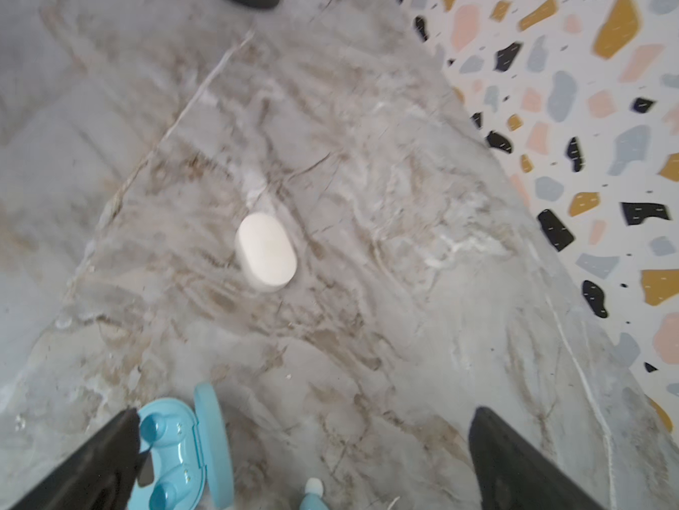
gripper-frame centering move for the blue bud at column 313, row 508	Right: 3 mm, then down: 149 mm
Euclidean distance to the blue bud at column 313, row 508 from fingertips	159 mm
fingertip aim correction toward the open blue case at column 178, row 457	Left: 73 mm, then down: 102 mm
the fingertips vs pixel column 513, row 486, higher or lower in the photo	Higher
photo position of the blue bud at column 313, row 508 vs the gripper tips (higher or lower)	Lower
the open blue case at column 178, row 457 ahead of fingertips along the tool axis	55 mm
